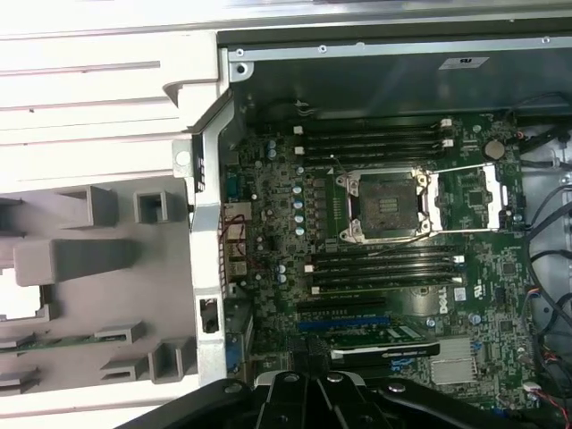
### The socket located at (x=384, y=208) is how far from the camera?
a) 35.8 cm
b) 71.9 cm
a) 35.8 cm

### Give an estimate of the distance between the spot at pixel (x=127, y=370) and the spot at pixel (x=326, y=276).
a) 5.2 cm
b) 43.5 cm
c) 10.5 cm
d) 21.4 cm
d) 21.4 cm

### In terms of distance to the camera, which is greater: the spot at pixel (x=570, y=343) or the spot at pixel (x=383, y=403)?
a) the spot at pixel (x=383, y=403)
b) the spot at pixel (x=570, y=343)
b) the spot at pixel (x=570, y=343)

